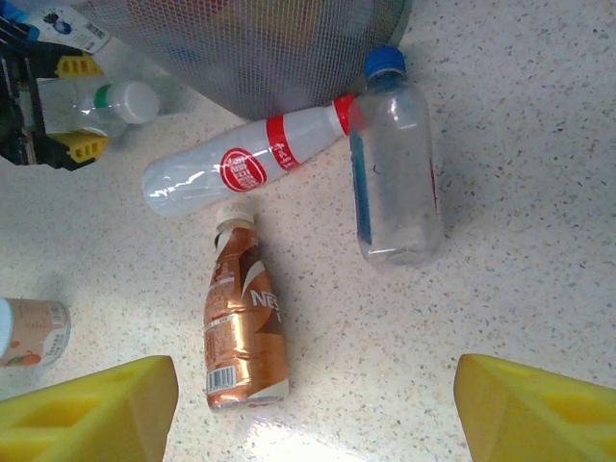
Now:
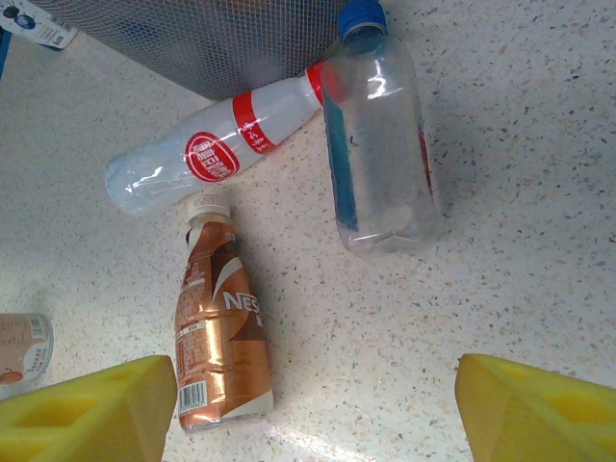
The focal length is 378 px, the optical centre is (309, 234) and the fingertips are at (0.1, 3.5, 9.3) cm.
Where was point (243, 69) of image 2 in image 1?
[277, 95]
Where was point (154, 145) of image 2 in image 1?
[190, 156]
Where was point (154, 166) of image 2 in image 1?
[189, 174]
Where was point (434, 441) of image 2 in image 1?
[427, 427]
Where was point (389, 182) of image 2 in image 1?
[402, 204]
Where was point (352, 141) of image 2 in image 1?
[375, 170]
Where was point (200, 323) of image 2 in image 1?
[230, 316]
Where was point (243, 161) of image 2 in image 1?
[270, 175]
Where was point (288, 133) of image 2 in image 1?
[312, 154]
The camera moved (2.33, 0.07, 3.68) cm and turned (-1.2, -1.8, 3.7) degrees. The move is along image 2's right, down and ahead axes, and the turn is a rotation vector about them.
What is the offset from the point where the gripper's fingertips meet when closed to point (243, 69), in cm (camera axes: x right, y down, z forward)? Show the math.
In image 1: (277, 95)
Lens distortion: small
With the camera's turn undone = (277, 95) rotated by (1.2, 1.8, -3.7) degrees = (280, 88)
Parallax in x = 280 - 243 = 37 px
Pixels from centre = 280 - 309 = -29 px
Depth = (focal length * move right - pixels from centre * move ahead) / parallax = (378 * 2.33 - (-29) * 3.68) / 37 = (880.74 - (-106.72)) / 37 = 987.46 / 37 = 26.7 cm
Right of the camera ≈ -4.7 cm
Down from the camera ≈ -11.8 cm
From the fingertips = (right, down, depth) - fingertips = (-4.7, -11.8, 26.7) - (0.1, 3.5, 9.3) = (-4.8, -15.3, 17.4) cm
Between the fingers? no
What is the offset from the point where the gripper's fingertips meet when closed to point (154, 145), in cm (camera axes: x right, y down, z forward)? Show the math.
In image 1: (190, 156)
Lens distortion: small
With the camera's turn undone = (190, 156) rotated by (1.2, 1.8, -3.7) degrees = (197, 156)
Parallax in x = 197 - 154 = 43 px
Pixels from centre = 197 - 309 = -112 px
Depth = (focal length * move right - pixels from centre * move ahead) / parallax = (378 * 2.33 - (-112) * 3.68) / 43 = (880.74 - (-412.16)) / 43 = 1292.9 / 43 = 30.1 cm
Right of the camera = (x - centre x) * depth / focal length = (154 - 309) * 30.1 / 378 = -12.3 cm
Down from the camera = (y - centre y) * depth / focal length = (145 - 234) * 30.1 / 378 = -7.1 cm
From the fingertips = (right, down, depth) - fingertips = (-12.3, -7.1, 30.1) - (0.1, 3.5, 9.3) = (-12.4, -10.6, 20.8) cm
Between the fingers? no
